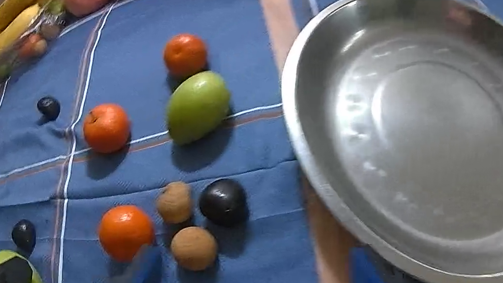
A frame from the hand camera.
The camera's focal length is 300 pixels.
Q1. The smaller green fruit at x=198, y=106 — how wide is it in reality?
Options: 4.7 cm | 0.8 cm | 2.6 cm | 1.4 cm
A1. 4.7 cm

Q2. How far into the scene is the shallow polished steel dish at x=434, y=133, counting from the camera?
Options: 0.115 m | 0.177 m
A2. 0.177 m

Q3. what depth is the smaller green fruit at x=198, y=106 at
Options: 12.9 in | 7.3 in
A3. 7.3 in

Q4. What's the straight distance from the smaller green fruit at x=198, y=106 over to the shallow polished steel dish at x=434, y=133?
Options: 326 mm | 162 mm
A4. 162 mm

